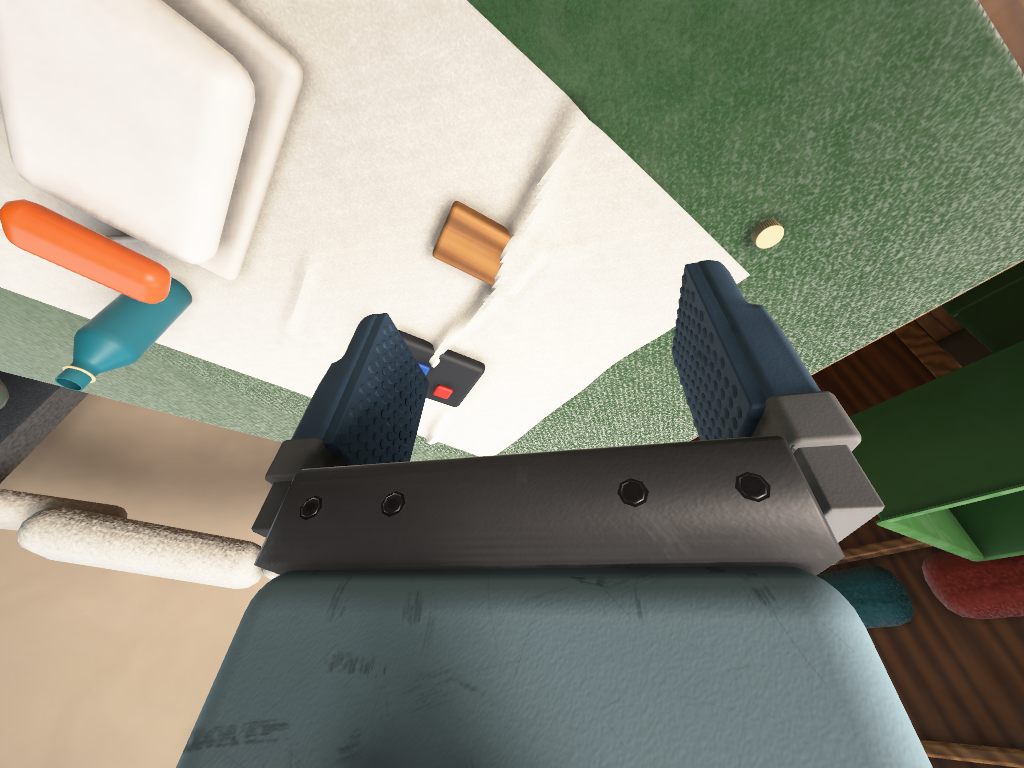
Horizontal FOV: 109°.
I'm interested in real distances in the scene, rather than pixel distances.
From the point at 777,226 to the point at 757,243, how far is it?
26mm

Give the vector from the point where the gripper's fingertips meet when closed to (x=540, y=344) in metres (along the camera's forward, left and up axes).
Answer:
(0.519, -0.042, 0.052)

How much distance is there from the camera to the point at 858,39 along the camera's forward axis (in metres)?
0.337

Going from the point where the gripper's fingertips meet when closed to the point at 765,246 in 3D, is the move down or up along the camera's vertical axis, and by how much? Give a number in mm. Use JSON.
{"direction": "up", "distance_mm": 160}

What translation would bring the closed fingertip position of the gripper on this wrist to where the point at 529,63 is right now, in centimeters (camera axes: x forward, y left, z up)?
(22.8, -0.9, 29.4)

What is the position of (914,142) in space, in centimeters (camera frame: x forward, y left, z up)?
(39.7, -43.5, 26.1)

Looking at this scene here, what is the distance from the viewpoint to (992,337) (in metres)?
1.052

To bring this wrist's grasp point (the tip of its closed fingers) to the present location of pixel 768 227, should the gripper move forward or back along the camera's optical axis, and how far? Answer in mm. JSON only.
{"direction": "forward", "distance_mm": 328}

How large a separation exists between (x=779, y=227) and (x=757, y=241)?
2.6 centimetres

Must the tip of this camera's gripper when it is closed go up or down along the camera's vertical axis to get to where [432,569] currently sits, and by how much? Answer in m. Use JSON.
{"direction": "down", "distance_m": 0.050}

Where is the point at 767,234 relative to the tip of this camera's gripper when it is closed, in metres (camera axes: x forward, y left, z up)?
(0.335, -0.315, 0.171)

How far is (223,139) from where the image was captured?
352 millimetres

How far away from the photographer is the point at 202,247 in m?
0.444

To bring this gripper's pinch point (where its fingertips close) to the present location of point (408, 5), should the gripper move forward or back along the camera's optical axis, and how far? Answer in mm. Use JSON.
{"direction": "forward", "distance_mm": 201}

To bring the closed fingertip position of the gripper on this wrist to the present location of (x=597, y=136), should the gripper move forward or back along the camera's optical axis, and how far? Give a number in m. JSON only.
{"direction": "forward", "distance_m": 0.273}

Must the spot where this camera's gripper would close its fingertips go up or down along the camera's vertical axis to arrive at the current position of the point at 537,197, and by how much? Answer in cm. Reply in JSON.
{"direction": "up", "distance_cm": 20.3}

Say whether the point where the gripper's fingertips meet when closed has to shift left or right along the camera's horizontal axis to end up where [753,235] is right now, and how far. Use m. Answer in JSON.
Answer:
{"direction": "right", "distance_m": 0.305}

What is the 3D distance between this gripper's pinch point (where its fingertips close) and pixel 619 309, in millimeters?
492

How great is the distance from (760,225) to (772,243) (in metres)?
0.029

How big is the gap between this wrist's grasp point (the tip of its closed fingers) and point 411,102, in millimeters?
394
